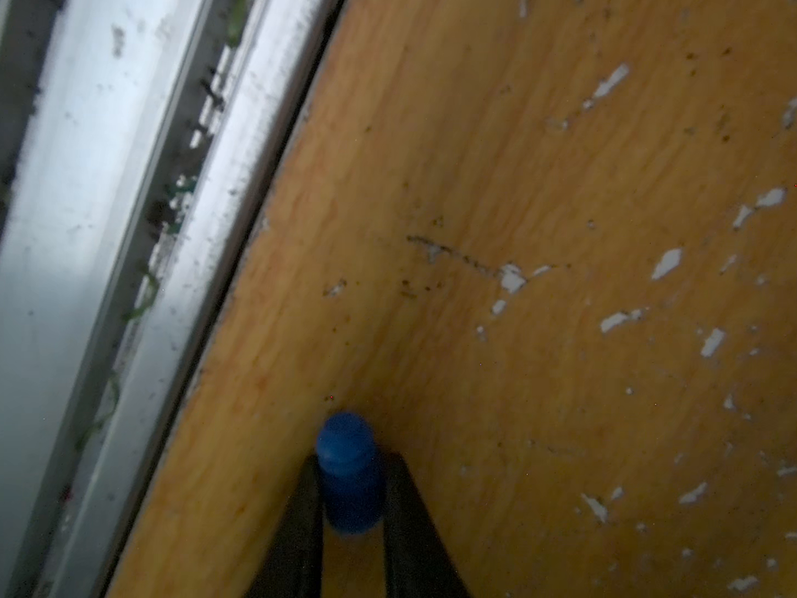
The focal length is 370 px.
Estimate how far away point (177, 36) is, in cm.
7.0
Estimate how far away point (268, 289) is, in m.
0.09
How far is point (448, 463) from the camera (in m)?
0.10
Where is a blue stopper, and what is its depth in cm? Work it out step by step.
Pixel: (344, 440)
Opposite edges: (320, 477), (384, 467)
Apparent span = √((384 − 320)² + (477 − 467)²) = 65 px
Real span ≈ 1.5 cm
Distance from the camera = focal length × real span / apparent span = 370 × 1.5 / 65 = 8.5 cm
